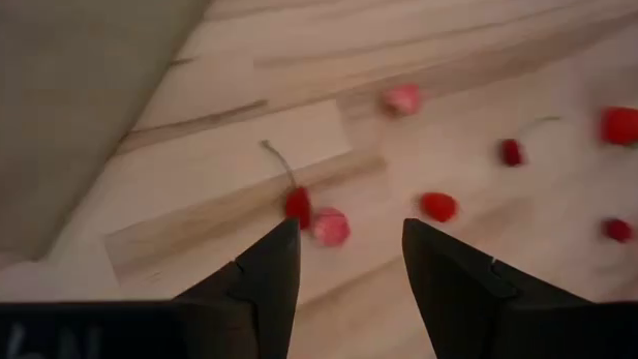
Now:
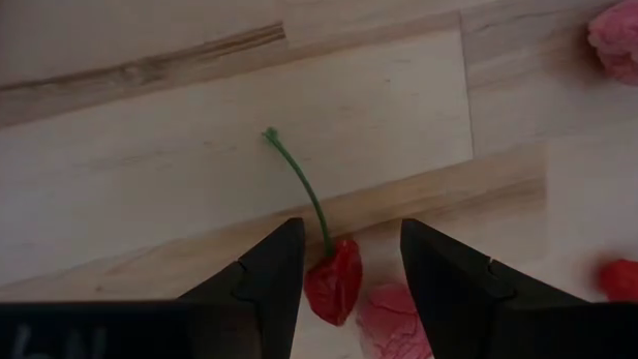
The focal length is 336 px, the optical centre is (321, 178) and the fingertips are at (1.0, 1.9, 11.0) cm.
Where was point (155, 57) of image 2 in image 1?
[215, 114]
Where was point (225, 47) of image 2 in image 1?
[243, 109]
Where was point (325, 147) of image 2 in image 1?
[288, 146]
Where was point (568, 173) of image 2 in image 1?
[393, 154]
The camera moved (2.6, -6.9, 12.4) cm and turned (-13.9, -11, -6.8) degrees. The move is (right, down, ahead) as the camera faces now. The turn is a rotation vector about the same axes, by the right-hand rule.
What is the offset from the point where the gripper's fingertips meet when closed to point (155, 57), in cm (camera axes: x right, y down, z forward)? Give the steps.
Match in image 1: (215, 114)
Lens distortion: small
Without the rotation = (215, 114) rotated by (13.9, 11, 6.8) degrees = (291, 19)
Shift in x = 291 - 155 = 136 px
Pixels from centre = 291 - 321 = -30 px
Depth = (focal length * move right - pixels from centre * move ahead) / shift = (336 * 2.6 - (-30) * 12.4) / 136 = (873.6 - (-372)) / 136 = 1245.6 / 136 = 9.2 cm
Right of the camera = (x - centre x) * depth / focal length = (155 - 321) * 9.2 / 336 = -4.5 cm
Down from the camera = (y - centre y) * depth / focal length = (57 - 178) * 9.2 / 336 = -3.3 cm
Offset = (right, down, depth) - fingertips = (-4.5, -3.3, 9.2) - (1.0, 1.9, 11.0) = (-5.5, -5.2, -1.8) cm
If I closed now, would that point be between the fingertips? no
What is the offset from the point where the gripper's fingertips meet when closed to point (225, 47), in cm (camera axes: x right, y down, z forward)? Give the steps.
Match in image 1: (243, 109)
Lens distortion: small
Without the rotation = (243, 109) rotated by (13.9, 11, 6.8) degrees = (319, 15)
Shift in x = 319 - 225 = 94 px
Pixels from centre = 319 - 321 = -2 px
Depth = (focal length * move right - pixels from centre * move ahead) / shift = (336 * 2.6 - (-2) * 12.4) / 94 = (873.6 - (-24.8)) / 94 = 898.4 / 94 = 9.6 cm
Right of the camera = (x - centre x) * depth / focal length = (225 - 321) * 9.6 / 336 = -2.7 cm
Down from the camera = (y - centre y) * depth / focal length = (47 - 178) * 9.6 / 336 = -3.7 cm
Offset = (right, down, depth) - fingertips = (-2.7, -3.7, 9.6) - (1.0, 1.9, 11.0) = (-3.7, -5.6, -1.4) cm
If I closed now, would that point be between the fingertips? no
